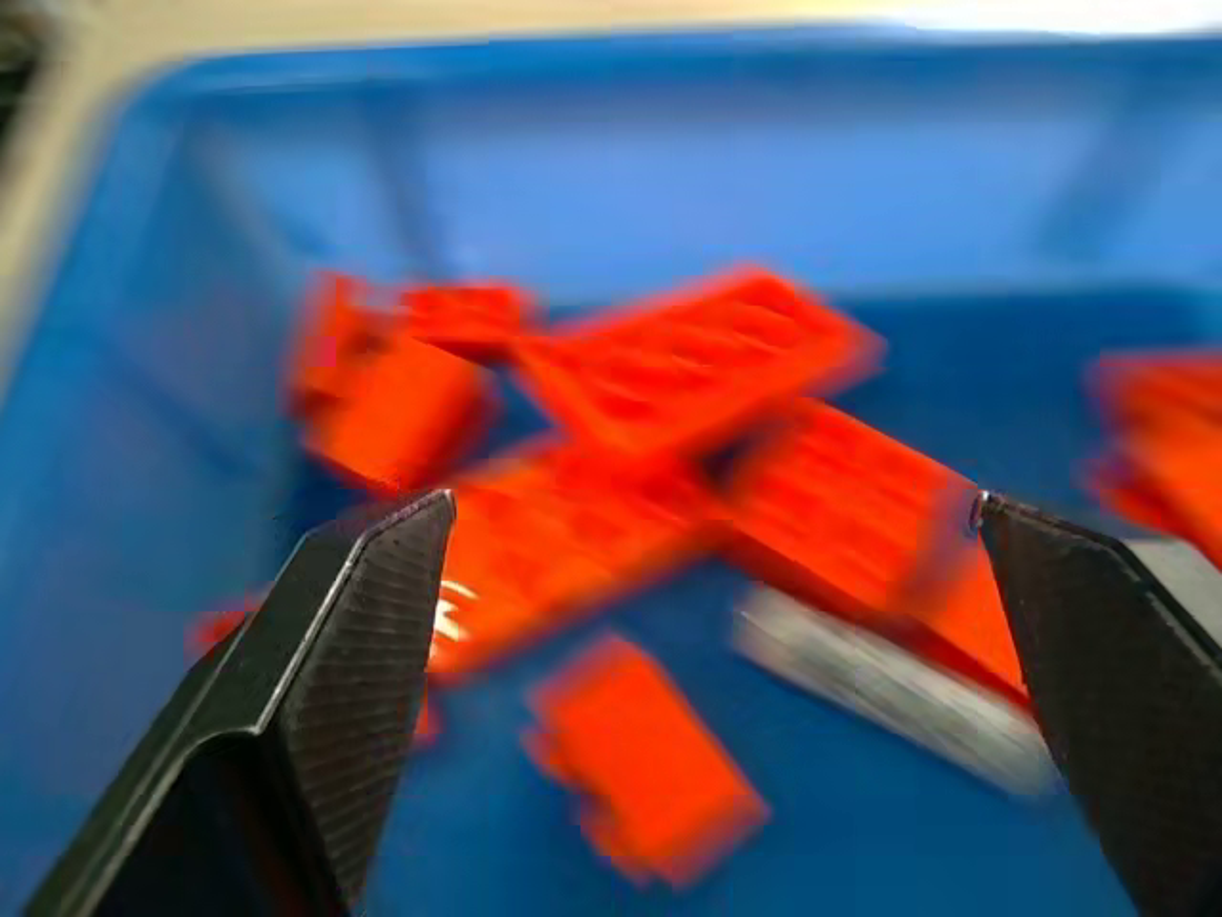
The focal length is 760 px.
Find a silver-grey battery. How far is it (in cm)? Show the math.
Position in the image: (829, 658)
Endpoints: (881, 724), (916, 656)
Apparent size = sqrt((916 - 881)**2 + (724 - 656)**2) = 76 px
Real size ~ 1.4 cm
Depth = focal length * real size / apparent size = 760 * 1.4 / 76 = 14.0 cm
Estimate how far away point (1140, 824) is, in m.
0.07
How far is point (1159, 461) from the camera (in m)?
0.15
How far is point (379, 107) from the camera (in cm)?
15.8
